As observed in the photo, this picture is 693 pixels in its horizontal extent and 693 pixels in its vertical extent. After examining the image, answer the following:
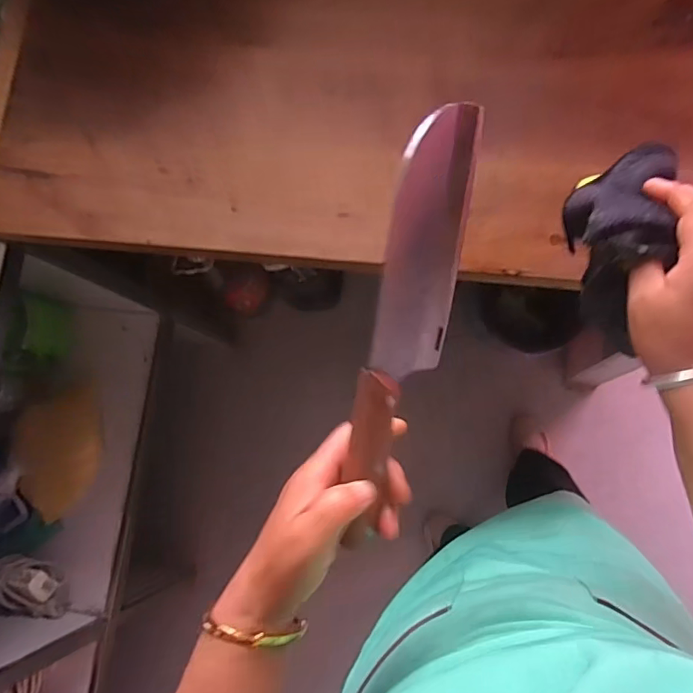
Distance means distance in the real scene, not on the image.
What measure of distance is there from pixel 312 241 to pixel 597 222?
327 mm

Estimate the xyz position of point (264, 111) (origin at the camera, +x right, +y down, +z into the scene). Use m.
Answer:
(-0.089, -0.274, 0.623)

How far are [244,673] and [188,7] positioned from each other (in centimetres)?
72.3

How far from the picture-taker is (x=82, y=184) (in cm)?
66.0

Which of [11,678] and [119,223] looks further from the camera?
[11,678]

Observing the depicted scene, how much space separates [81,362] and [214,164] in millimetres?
580

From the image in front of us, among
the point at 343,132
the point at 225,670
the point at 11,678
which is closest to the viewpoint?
the point at 225,670

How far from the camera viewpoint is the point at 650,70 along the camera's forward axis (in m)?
0.546

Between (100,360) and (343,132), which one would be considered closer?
(343,132)

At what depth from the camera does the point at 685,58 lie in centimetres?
53.9

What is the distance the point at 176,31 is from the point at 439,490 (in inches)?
37.80

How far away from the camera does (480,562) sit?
53.1 centimetres

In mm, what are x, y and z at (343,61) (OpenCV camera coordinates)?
(4, -335, 615)

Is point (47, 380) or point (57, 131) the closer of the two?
point (57, 131)

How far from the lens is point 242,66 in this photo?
0.637 m

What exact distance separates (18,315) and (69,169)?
14.01 inches

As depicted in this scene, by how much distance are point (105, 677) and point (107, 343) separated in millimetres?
611

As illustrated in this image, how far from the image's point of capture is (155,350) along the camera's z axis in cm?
104.2

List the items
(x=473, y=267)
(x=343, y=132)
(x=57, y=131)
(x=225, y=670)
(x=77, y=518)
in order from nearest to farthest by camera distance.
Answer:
(x=225, y=670), (x=473, y=267), (x=343, y=132), (x=57, y=131), (x=77, y=518)

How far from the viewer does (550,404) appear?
1159 mm

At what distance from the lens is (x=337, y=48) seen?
618 mm

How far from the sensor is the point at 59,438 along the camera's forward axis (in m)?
1.000

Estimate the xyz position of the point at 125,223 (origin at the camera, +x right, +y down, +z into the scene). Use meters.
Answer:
(-0.247, -0.141, 0.636)
